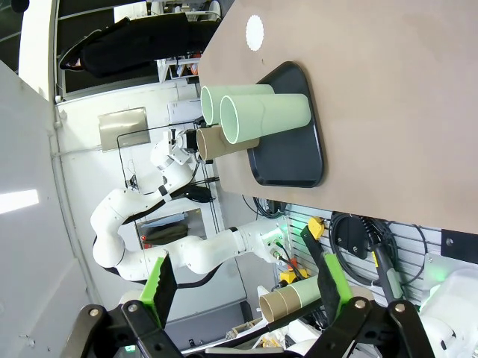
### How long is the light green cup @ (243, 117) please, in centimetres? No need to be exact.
17 centimetres.

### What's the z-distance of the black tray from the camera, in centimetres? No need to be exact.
59 centimetres.

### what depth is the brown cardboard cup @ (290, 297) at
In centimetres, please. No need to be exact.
69 centimetres.

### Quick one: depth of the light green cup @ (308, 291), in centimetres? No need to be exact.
71 centimetres.

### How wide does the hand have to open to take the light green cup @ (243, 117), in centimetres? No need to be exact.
7 centimetres.

